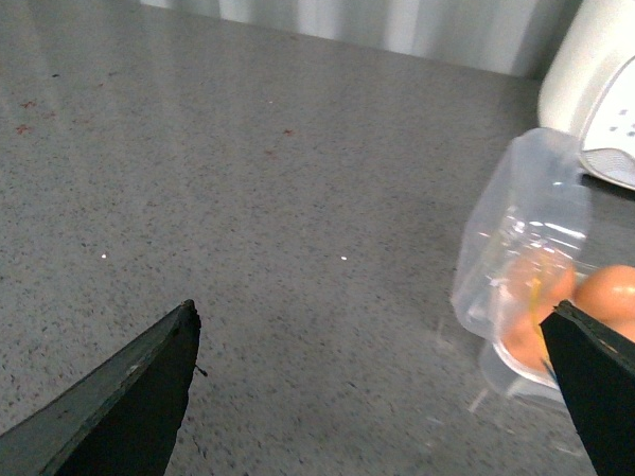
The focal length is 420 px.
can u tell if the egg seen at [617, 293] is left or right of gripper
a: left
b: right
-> b
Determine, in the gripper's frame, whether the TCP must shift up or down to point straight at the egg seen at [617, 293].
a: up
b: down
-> b
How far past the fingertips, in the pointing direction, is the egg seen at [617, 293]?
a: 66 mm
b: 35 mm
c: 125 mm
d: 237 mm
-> c
